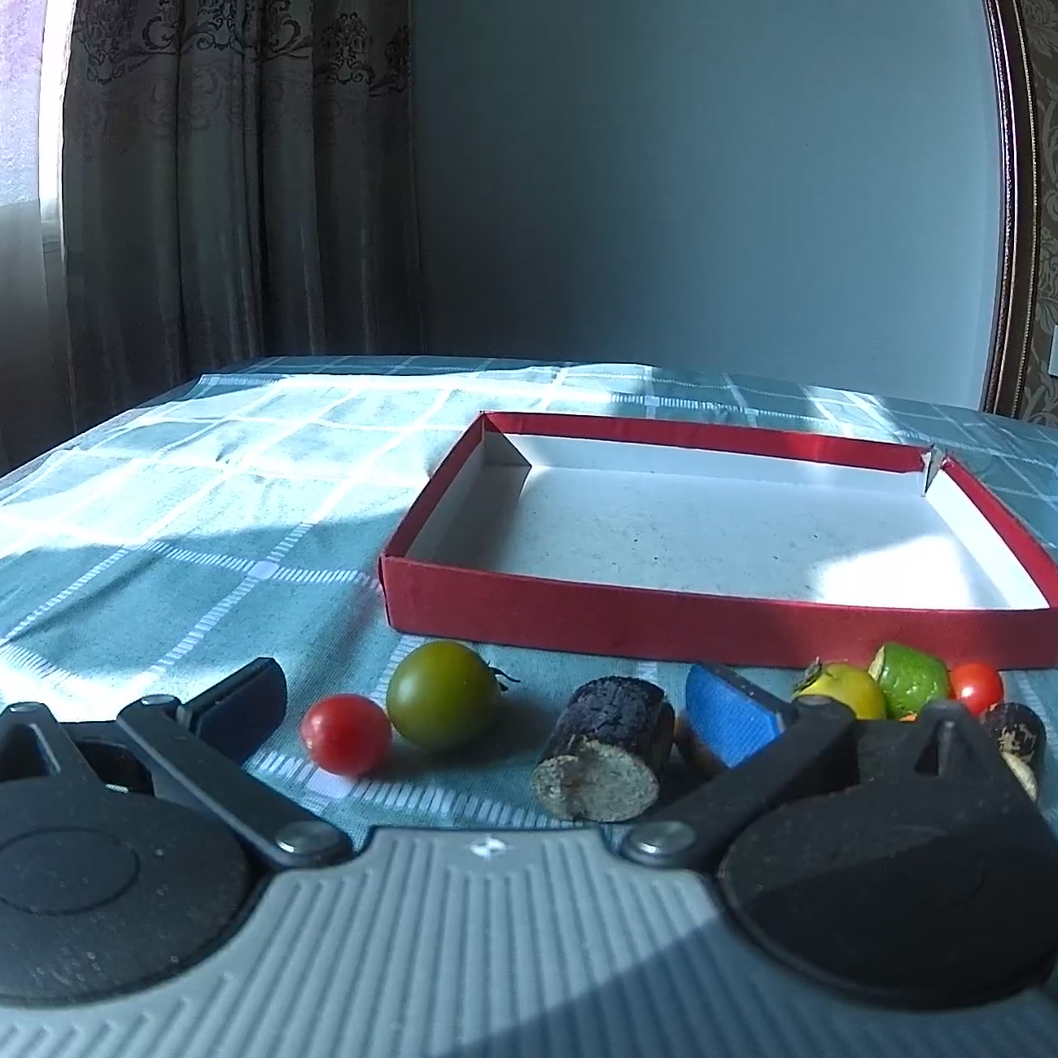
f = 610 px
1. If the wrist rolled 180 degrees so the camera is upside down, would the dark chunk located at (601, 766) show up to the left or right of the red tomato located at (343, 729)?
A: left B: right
A
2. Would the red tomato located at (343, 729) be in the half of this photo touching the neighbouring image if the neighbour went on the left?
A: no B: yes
B
